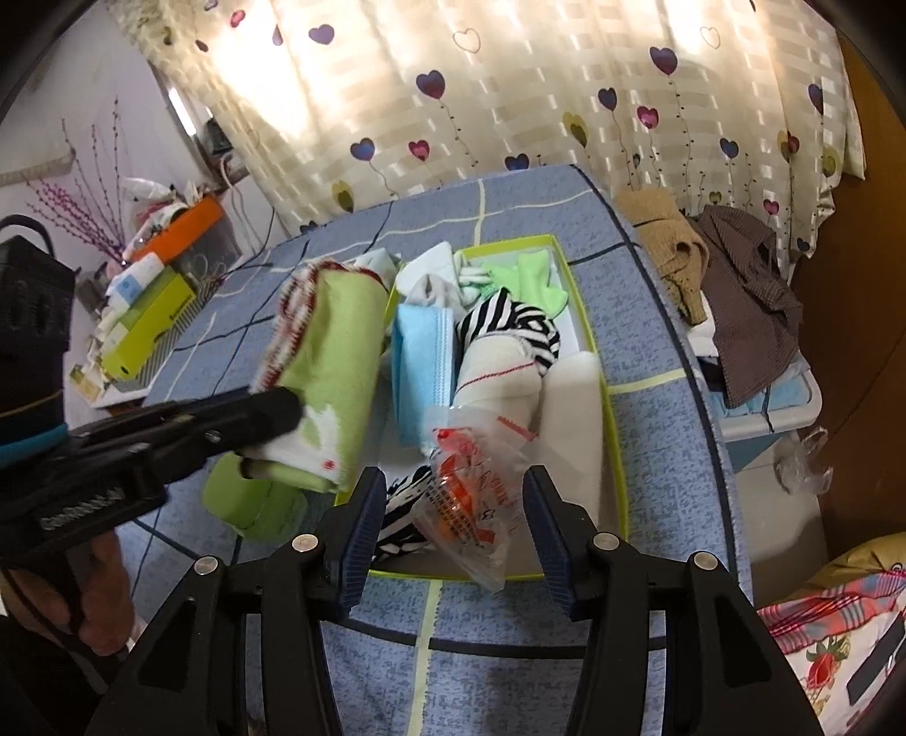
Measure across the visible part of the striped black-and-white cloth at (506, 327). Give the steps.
Real size ≈ 6.9 cm
Opposite edges: (464, 317), (559, 340)
Size in pixels = √((559 - 464)² + (340 - 317)²) = 98 px
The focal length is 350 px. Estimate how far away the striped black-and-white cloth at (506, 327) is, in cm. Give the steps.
Depth = focal length · real size / size in pixels = 350 · 6.9 / 98 = 24.6 cm
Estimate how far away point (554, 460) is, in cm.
15.9
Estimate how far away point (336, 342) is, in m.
0.149
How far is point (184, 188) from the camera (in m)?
0.615
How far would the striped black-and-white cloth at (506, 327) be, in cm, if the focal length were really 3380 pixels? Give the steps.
Depth = focal length · real size / size in pixels = 3380 · 6.9 / 98 = 238.0 cm
